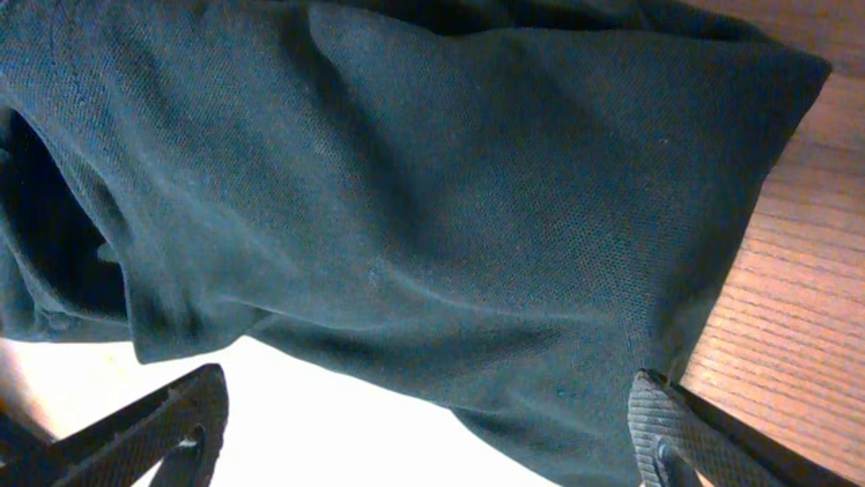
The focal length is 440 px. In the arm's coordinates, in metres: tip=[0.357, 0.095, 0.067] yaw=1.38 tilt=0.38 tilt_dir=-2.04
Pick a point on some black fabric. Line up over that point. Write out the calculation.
Black fabric: pixel (419, 188)
Spot straight below the gripper: (506, 270)
Gap right in the picture ≈ -0.019 m
Gap up in the picture ≈ 0.037 m
Picture right, in the arm's axes = (cos(yaw), sin(yaw)) = (cos(1.38), sin(1.38)) = (0.190, 0.982)
Picture up, in the arm's axes = (-sin(yaw), cos(yaw)) = (-0.982, 0.190)
Move = gap right · picture right + gap up · picture up = -0.019 · (0.190, 0.982) + 0.037 · (-0.982, 0.190) = (-0.040, -0.012) m
New position = tip + move = (0.357, 0.095) + (-0.040, -0.012) = (0.317, 0.083) m
Distance to move = √((-0.040)² + (-0.012)²) = 0.042 m
Lined up to begin with (within 0.02 m)? 0.042 ≥ 0.02, so no
